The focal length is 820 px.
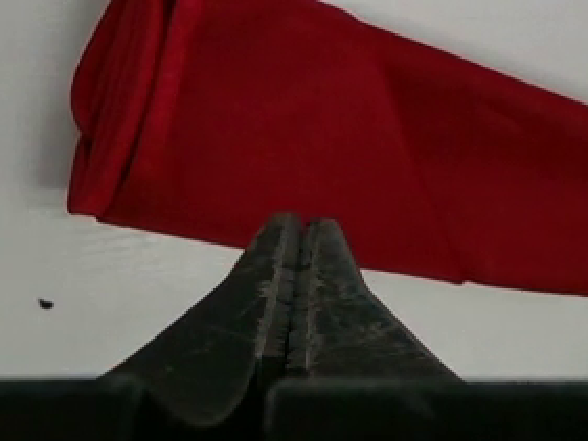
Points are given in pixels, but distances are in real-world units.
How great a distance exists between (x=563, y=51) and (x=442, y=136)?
0.08 meters

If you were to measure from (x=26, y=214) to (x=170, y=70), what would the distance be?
65 mm

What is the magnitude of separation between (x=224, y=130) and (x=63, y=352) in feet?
0.29

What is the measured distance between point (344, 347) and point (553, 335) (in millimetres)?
324

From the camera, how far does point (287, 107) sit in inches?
10.49

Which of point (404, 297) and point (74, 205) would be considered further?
point (404, 297)

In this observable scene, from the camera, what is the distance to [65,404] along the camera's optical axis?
0.04 metres

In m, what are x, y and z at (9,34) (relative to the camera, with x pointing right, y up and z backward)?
(-0.082, 0.054, -0.235)

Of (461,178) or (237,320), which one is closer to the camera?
(237,320)

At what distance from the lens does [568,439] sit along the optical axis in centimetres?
3.3

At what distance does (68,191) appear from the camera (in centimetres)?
25.7

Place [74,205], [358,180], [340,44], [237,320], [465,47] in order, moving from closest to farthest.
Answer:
[237,320]
[74,205]
[340,44]
[358,180]
[465,47]

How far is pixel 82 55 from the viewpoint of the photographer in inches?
9.69

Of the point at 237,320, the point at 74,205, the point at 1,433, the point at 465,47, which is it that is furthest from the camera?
the point at 465,47

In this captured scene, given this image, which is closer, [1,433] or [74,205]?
[1,433]

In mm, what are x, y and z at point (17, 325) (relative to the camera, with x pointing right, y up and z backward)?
(-86, -32, -264)

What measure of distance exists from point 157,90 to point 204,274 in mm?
79

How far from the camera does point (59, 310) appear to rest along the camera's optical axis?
0.881ft

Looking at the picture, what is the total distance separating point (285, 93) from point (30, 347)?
115mm

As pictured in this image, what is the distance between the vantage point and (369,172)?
0.956 feet

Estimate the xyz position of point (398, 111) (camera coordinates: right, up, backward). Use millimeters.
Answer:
(37, 39, -289)

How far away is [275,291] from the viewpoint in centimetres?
10.6

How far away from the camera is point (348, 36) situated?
26.4cm
